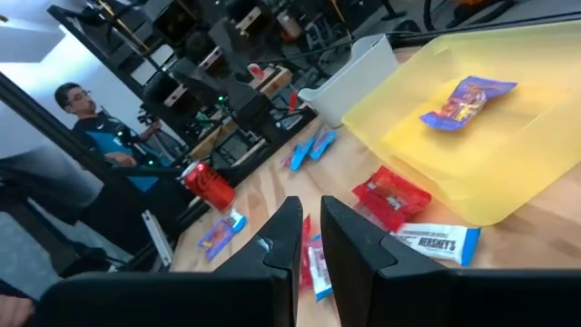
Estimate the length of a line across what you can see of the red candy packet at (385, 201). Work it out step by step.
Physical size ≈ 5.4 cm
Endpoints: (373, 213), (407, 181)
Size in pixels = √((407 − 373)² + (213 − 181)²) = 47 px
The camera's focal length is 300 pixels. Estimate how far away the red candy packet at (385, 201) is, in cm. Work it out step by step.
Depth = focal length × physical size ÷ size in pixels = 300 × 5.4 ÷ 47 = 34.5 cm
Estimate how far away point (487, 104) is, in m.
0.35
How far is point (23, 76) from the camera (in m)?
3.19
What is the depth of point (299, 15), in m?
4.16
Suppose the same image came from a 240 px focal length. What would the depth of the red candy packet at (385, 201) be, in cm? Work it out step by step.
Depth = focal length × physical size ÷ size in pixels = 240 × 5.4 ÷ 47 = 27.6 cm
